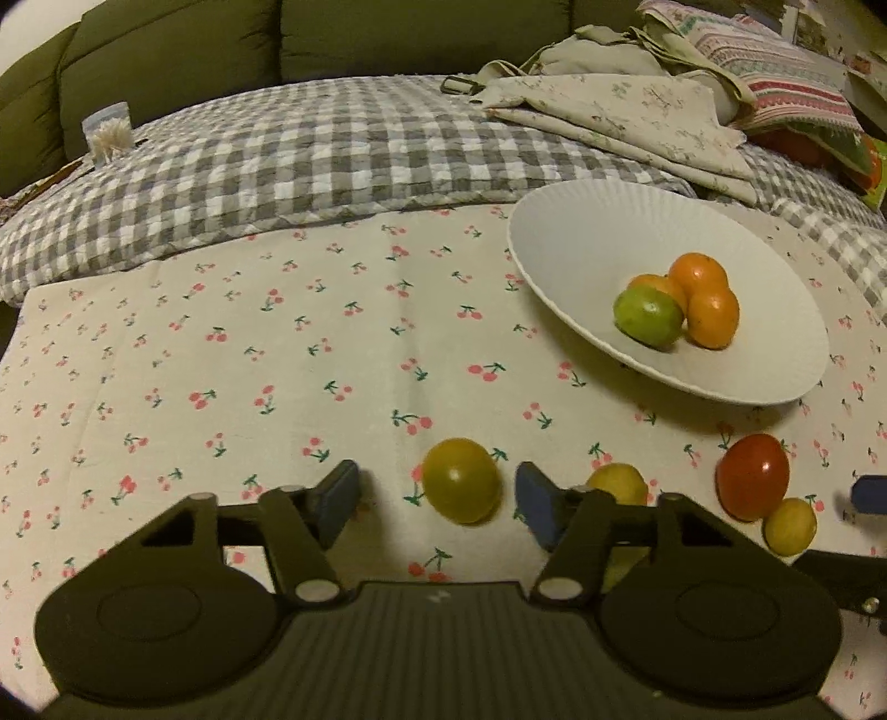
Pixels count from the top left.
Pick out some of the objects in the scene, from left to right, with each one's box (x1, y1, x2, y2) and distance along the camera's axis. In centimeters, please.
1. floral cloth: [0, 205, 887, 718], 20.5 cm
2. checkered blanket: [0, 76, 884, 306], 28.3 cm
3. green sofa cushion: [281, 0, 571, 82], 56.7 cm
4. yellow-green tomato: [422, 438, 501, 524], 14.3 cm
5. floral cloth: [472, 74, 757, 205], 37.2 cm
6. white bowl: [508, 180, 829, 405], 24.2 cm
7. green fruit: [587, 463, 648, 506], 13.7 cm
8. green fruit: [613, 285, 684, 349], 17.7 cm
9. orange fruit: [628, 274, 687, 316], 19.4 cm
10. orange fruit: [667, 253, 728, 299], 20.6 cm
11. orange fruit: [687, 285, 740, 349], 18.1 cm
12. red tomato: [716, 434, 789, 522], 12.9 cm

